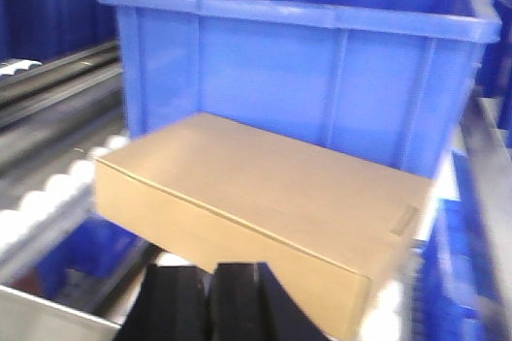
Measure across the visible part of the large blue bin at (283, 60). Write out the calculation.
True size ≈ 31.9 cm
Edge pixels: (121, 46), (472, 78)
Apparent size = √((472 − 121)² + (78 − 46)²) = 352 px
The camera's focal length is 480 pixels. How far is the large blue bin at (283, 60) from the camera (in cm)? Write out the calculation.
Distance from the camera = focal length × true size / apparent size = 480 × 31.9 / 352 = 43.5 cm
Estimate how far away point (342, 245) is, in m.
0.303
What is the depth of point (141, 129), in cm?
53.2
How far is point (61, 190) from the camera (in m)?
0.483
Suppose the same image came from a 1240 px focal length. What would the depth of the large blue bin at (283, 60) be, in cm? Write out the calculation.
Distance from the camera = focal length × true size / apparent size = 1240 × 31.9 / 352 = 112.4 cm
